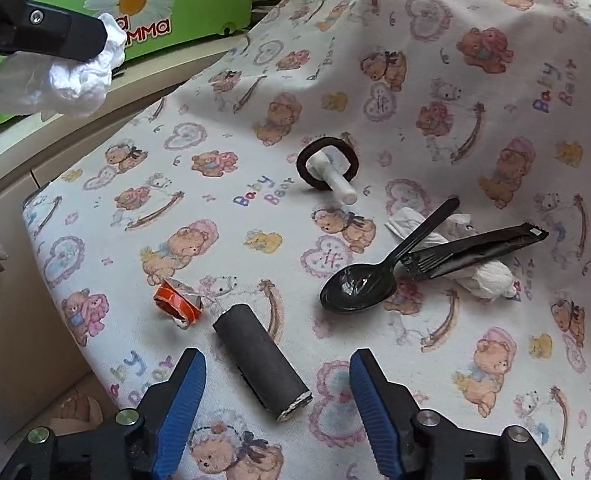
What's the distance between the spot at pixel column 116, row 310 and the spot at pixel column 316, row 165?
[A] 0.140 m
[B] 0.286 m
A
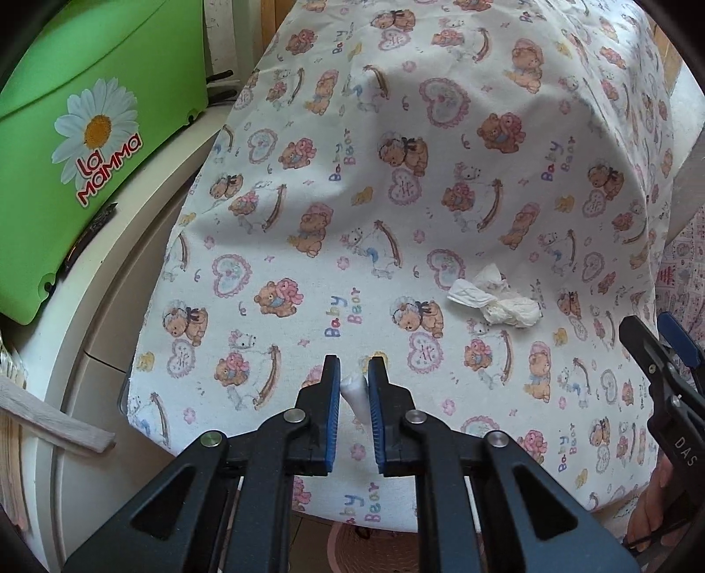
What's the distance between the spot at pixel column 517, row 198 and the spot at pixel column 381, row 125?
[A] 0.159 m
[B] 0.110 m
B
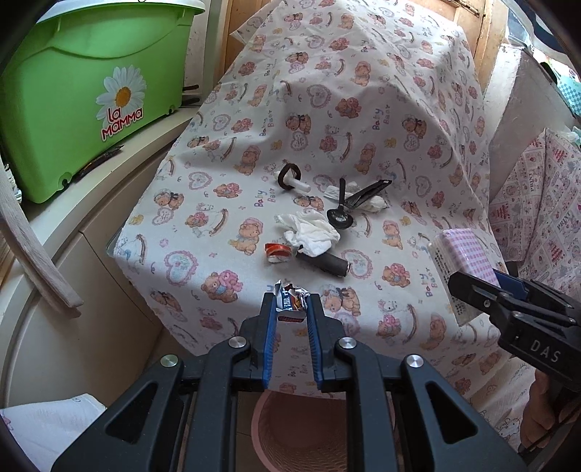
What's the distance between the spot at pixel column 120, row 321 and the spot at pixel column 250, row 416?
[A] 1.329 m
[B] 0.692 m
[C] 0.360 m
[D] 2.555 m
C
